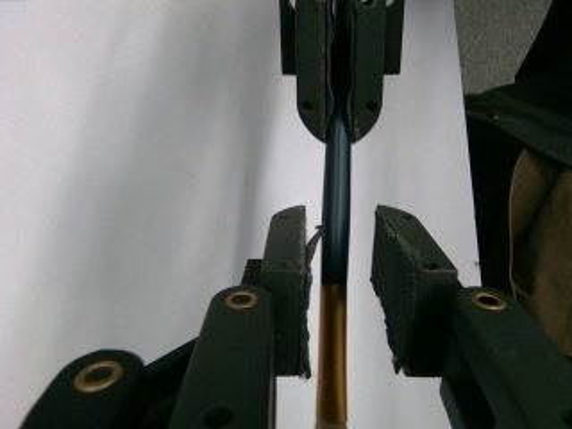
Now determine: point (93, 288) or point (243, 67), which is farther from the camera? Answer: point (243, 67)
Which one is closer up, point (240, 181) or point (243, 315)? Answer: point (243, 315)
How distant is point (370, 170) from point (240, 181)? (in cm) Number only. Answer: 7.1
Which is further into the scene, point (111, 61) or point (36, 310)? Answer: point (111, 61)
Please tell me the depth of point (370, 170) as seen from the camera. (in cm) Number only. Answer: 21.3
